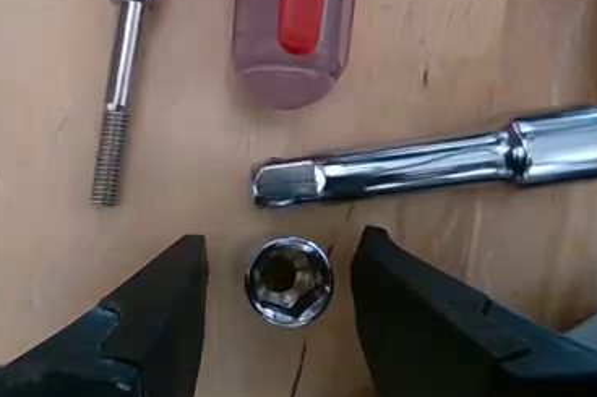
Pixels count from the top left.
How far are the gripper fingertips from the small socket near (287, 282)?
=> The fingertips are 0.4 in from the small socket near (287, 282).
